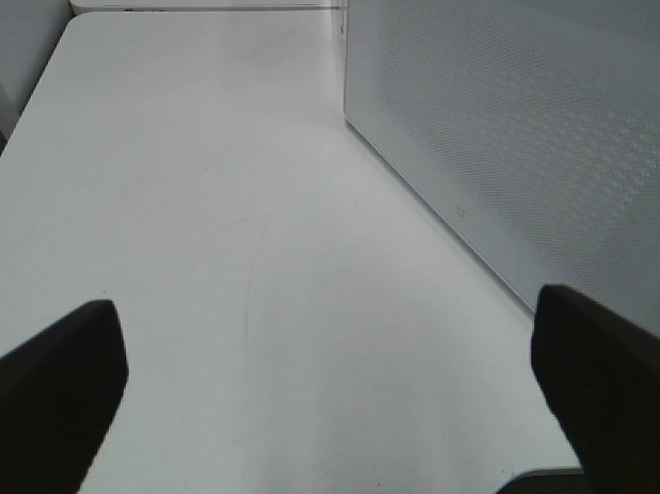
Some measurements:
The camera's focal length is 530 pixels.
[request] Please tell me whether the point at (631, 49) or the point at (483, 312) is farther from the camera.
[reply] the point at (483, 312)
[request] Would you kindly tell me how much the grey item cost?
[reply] Sorry, the photo can't show that.
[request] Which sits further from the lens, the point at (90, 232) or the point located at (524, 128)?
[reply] the point at (90, 232)
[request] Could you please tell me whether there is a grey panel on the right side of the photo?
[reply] Yes, there is.
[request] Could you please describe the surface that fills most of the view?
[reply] It is a smooth, plain, whitish surface that is mostly empty.
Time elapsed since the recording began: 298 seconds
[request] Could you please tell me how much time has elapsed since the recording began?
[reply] 298 seconds have elapsed since the recording began.
